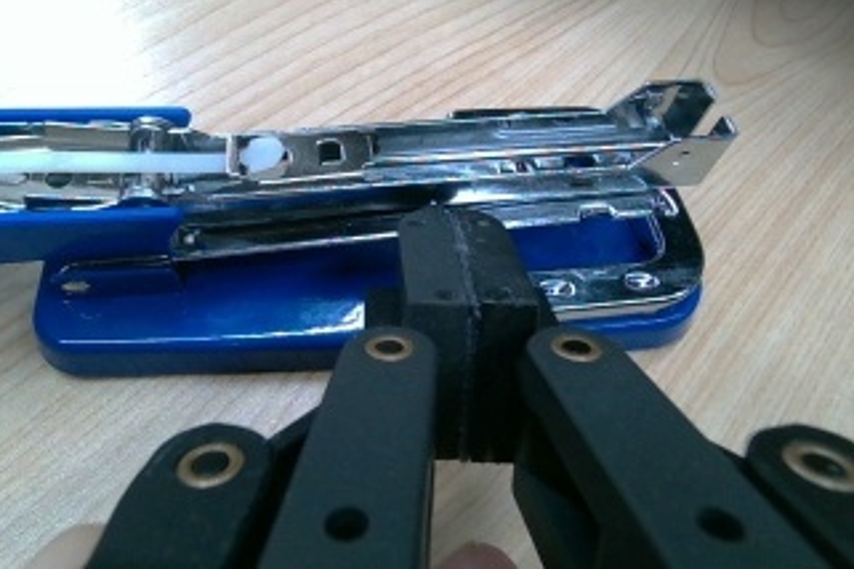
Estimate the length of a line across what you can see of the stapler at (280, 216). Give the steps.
Physical size ≈ 4.4 cm
Endpoints: (278, 132), (286, 368)
Size in the image = √((286 − 278)² + (368 − 132)²) = 236 px
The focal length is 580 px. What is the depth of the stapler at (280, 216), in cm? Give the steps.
Distance = focal length × physical size ÷ size in the image = 580 × 4.4 ÷ 236 = 10.8 cm
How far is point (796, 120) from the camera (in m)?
0.17
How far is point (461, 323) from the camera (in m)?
0.07
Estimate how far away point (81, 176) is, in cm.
9.5
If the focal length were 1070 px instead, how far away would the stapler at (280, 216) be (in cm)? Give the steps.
Distance = focal length × physical size ÷ size in the image = 1070 × 4.4 ÷ 236 = 19.9 cm
